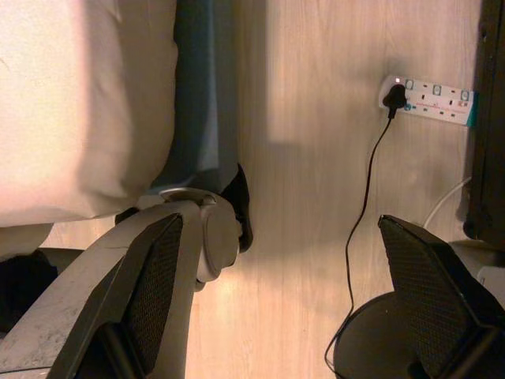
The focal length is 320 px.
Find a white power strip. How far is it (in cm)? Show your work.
Location: (430, 99)
Endpoints: (380, 89), (474, 109)
Span in the image = √((474 - 380)² + (109 - 89)²) = 96 px
True span ≈ 16.0 cm
Depth = focal length × true span / span in the image = 320 × 16.0 / 96 = 53.3 cm
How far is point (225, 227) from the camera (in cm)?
33.7
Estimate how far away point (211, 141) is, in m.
0.34
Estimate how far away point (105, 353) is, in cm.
6.6
